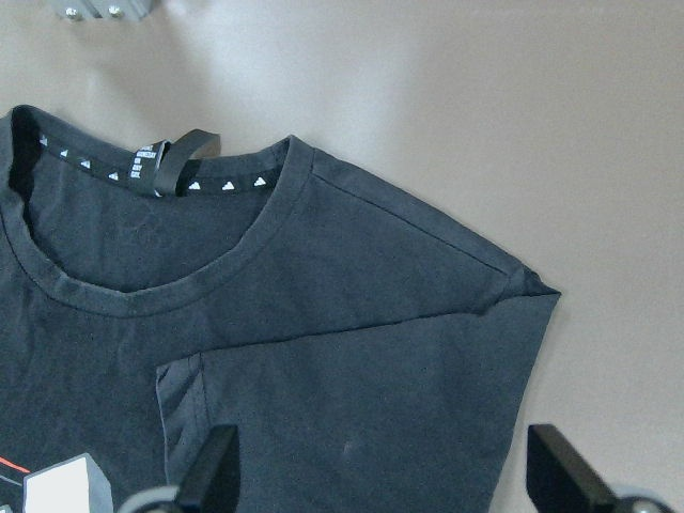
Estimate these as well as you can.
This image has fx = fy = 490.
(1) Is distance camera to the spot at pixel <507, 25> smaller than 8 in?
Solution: No
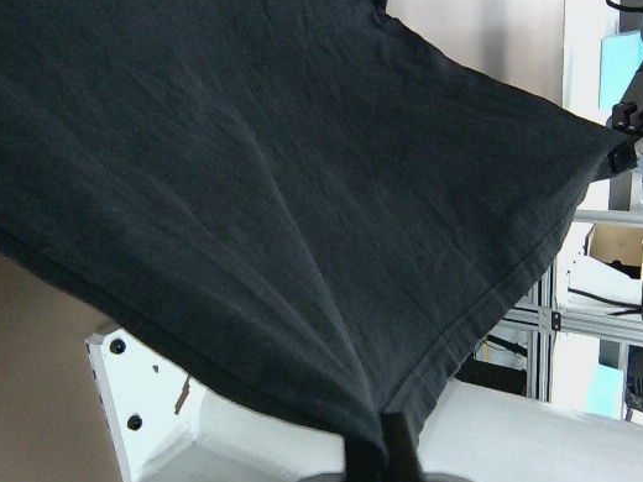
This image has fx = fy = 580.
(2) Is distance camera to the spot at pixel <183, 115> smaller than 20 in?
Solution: Yes
